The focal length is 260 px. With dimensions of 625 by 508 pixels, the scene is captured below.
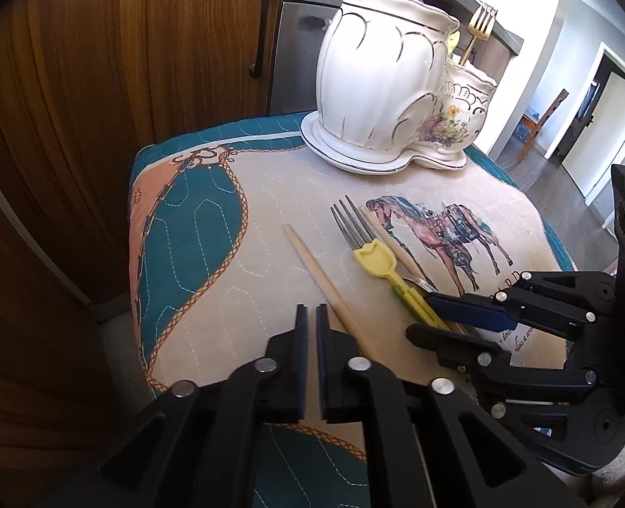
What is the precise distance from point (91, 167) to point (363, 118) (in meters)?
0.37

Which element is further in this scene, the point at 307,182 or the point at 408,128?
the point at 307,182

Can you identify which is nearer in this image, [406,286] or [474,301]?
[474,301]

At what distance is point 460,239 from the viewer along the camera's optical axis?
19.9 centimetres

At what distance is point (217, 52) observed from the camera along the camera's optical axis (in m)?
0.26

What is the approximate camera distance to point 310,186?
0.20 metres

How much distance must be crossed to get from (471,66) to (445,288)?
0.23 m

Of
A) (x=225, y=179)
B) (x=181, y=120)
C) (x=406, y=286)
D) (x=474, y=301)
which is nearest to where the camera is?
(x=474, y=301)

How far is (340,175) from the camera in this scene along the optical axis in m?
0.21

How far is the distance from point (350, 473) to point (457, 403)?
7.7 centimetres

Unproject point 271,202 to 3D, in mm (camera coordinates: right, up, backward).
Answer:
(-28, 36, -179)

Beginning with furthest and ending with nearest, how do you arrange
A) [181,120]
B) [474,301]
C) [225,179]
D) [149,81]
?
1. [181,120]
2. [149,81]
3. [225,179]
4. [474,301]

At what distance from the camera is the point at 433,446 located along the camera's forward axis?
5.2 cm

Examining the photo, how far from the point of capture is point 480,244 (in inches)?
7.84

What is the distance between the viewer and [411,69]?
12.3 cm

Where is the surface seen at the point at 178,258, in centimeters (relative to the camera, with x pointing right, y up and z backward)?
(-7.8, -0.3, -14.0)

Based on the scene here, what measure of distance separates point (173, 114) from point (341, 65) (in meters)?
0.28

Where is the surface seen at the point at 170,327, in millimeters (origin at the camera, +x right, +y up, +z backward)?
(-73, -38, -119)

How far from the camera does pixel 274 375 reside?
0.08 m

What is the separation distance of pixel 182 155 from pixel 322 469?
233 mm

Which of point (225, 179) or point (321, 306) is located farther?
point (225, 179)

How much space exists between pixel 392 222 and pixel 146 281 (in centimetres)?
17.3

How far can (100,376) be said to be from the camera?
0.37m
